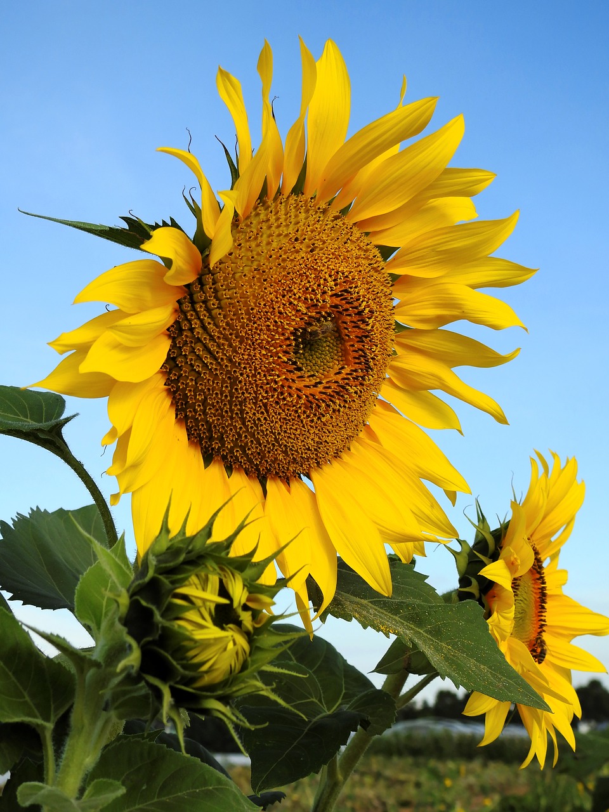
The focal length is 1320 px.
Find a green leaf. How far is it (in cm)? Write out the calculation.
Pixel: (434, 631)
Edges: (339, 573), (549, 709)
Apparent size = sqrt((549 - 339)^2 + (709 - 573)^2) = 250 px
Real size ≈ 13.3 cm
Depth = focal length * real size / apparent size = 1320 * 13.3 / 250 = 70.2 cm
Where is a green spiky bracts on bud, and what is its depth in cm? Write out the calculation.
Pixel: (200, 623)
Edges: (183, 528), (229, 726)
Apparent size = sqrt((229 - 183)^2 + (726 - 528)^2) = 203 px
Real size ≈ 8.3 cm
Depth = focal length * real size / apparent size = 1320 * 8.3 / 203 = 54.0 cm
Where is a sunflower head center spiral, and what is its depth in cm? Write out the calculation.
Pixel: (283, 342)
Edges: (243, 469), (324, 205)
Apparent size = sqrt((324 - 243)^2 + (469 - 205)^2) = 276 px
Real size ≈ 15.7 cm
Depth = focal length * real size / apparent size = 1320 * 15.7 / 276 = 75.1 cm
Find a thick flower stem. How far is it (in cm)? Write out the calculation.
Pixel: (84, 734)
Edges: (71, 797), (96, 672)
Apparent size = sqrt((96 - 71)^2 + (797 - 672)^2) = 127 px
Real size ≈ 5.4 cm
Depth = focal length * real size / apparent size = 1320 * 5.4 / 127 = 56.1 cm
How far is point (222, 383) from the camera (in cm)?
73.8
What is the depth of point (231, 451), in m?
0.759
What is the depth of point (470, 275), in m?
0.822
